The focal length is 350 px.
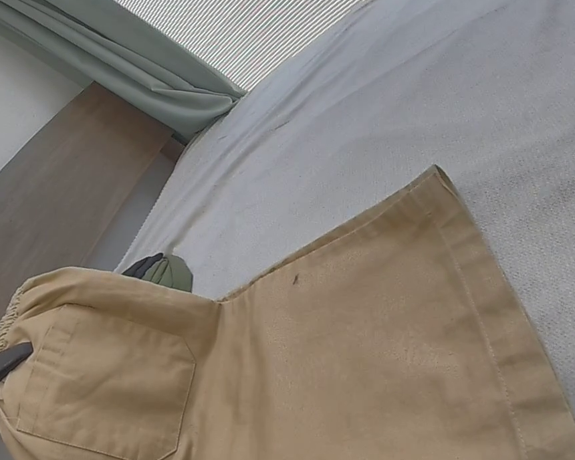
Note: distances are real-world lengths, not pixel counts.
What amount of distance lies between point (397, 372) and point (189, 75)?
1299 mm

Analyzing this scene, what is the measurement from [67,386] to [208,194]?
19.13 inches

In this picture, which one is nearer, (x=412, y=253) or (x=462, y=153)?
(x=412, y=253)

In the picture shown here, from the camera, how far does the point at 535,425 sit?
111 millimetres

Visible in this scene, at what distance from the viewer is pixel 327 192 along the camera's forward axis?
35.8cm

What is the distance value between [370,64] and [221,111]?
830 mm

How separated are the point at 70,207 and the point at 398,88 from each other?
1.01 metres

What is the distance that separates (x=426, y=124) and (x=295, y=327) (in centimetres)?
21.5

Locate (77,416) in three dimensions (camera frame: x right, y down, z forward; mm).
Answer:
(-161, 137, 208)

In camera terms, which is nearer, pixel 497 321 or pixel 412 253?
pixel 497 321

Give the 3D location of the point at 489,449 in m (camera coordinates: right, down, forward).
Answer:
(0.089, 0.085, 0.117)

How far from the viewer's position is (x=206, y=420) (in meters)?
0.25

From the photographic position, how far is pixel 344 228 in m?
0.27

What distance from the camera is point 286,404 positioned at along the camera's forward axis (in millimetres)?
208

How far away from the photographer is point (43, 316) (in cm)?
25.4

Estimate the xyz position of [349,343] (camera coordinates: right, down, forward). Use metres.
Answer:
(0.040, 0.070, 0.211)

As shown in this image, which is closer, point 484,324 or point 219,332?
point 484,324

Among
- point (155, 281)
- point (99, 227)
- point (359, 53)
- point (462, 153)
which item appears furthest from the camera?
point (99, 227)

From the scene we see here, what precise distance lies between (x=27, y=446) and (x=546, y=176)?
394 millimetres

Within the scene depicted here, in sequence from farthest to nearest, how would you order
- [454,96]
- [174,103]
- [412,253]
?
[174,103], [454,96], [412,253]

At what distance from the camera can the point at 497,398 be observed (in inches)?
5.13

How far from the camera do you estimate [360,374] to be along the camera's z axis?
190mm

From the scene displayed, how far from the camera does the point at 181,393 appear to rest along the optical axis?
270 millimetres
